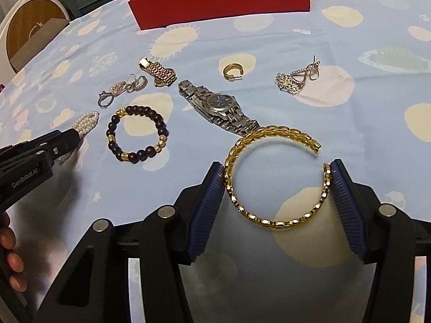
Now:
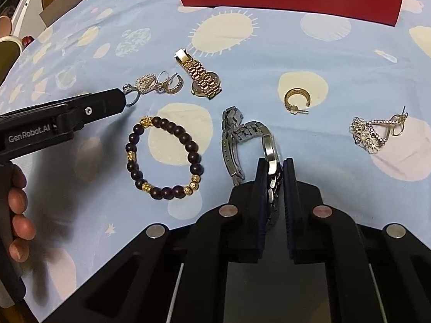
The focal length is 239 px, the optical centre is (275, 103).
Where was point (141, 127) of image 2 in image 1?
[117, 117]
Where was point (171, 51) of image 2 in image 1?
[135, 61]
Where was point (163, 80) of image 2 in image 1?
[131, 81]
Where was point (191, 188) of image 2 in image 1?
[160, 146]
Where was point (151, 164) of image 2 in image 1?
[127, 139]
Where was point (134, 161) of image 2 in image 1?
[114, 140]
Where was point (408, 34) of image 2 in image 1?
[321, 14]
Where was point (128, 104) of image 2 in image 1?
[105, 106]
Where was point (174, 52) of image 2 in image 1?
[138, 61]
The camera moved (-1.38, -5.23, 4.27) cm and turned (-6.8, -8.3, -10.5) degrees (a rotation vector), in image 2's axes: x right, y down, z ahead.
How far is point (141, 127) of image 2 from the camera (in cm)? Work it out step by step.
Match in image 1: (117, 117)
Lens distortion: too large to triangulate
Depth ≈ 16.0 cm
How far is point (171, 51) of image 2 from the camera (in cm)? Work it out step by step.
Match in image 1: (135, 61)
Lens distortion: too large to triangulate
Depth ≈ 20.9 cm
